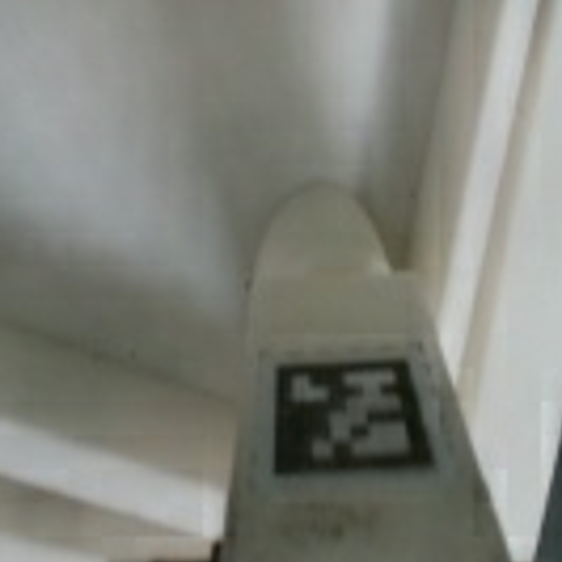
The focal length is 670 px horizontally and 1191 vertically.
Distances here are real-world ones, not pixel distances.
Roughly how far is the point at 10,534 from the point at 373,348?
0.261 ft

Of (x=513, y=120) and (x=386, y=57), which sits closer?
(x=513, y=120)

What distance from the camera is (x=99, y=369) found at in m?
0.151

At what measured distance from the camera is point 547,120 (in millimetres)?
128

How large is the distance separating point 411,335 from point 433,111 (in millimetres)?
69

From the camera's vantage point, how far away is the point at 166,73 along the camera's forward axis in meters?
0.145

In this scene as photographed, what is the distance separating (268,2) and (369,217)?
36 mm

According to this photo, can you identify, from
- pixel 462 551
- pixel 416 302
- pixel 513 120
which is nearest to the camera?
pixel 462 551

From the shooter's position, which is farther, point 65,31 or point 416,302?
point 65,31

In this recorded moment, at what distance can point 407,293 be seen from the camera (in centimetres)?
9.9

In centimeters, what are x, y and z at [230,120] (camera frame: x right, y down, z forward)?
(-1.1, -2.0, 14.8)

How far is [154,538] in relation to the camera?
13.6 cm

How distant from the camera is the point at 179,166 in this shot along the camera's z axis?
0.149 meters

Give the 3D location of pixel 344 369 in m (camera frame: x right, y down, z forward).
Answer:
(0.008, 0.007, 0.087)

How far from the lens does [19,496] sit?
131mm

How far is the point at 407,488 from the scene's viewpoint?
7.2 centimetres

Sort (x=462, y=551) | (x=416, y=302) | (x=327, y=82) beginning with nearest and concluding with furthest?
(x=462, y=551) < (x=416, y=302) < (x=327, y=82)

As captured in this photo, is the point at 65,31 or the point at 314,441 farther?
the point at 65,31

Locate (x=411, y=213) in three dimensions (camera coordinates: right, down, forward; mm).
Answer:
(31, -9, 157)

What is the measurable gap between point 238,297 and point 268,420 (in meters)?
0.076

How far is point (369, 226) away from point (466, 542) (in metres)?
0.086

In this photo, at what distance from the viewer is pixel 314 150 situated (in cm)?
15.2

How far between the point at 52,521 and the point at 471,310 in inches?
3.38
